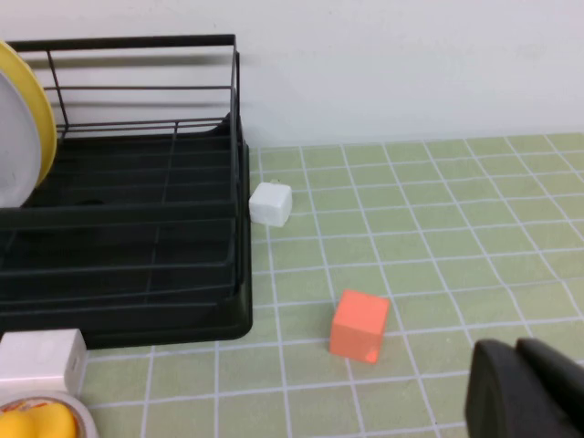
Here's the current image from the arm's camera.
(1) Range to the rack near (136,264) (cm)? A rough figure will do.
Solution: 49 centimetres
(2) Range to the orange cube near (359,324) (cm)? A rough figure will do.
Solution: 41 centimetres
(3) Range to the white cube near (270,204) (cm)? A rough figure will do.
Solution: 55 centimetres
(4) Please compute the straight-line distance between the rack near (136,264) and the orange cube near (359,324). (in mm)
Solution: 206 millimetres
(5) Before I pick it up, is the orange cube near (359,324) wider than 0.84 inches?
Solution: Yes
